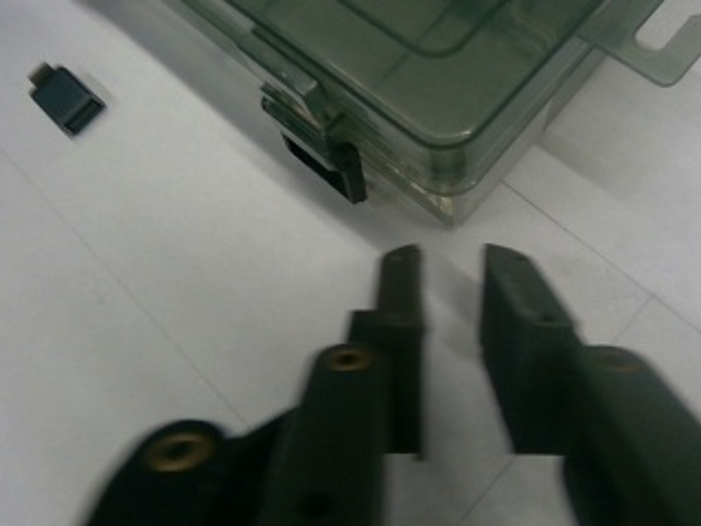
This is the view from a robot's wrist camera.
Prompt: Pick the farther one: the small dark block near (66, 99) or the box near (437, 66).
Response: small dark block

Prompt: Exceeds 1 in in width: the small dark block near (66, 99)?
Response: No

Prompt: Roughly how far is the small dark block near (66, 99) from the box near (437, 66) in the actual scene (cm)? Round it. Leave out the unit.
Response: 13

